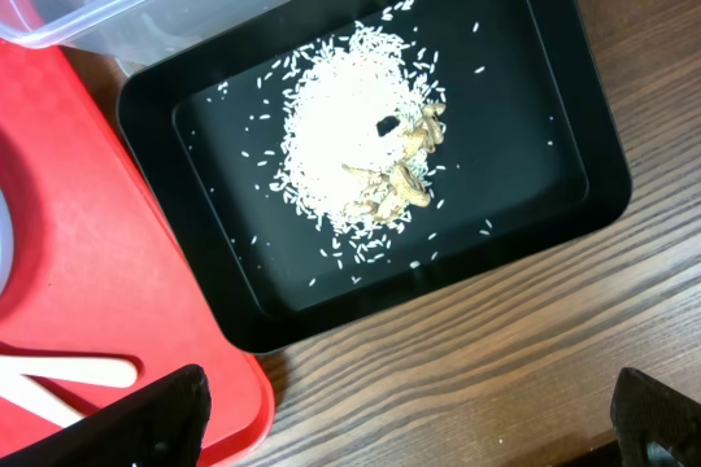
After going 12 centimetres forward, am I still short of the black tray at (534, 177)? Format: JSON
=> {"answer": true}
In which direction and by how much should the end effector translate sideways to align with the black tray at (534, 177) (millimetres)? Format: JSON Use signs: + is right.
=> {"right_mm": 82}
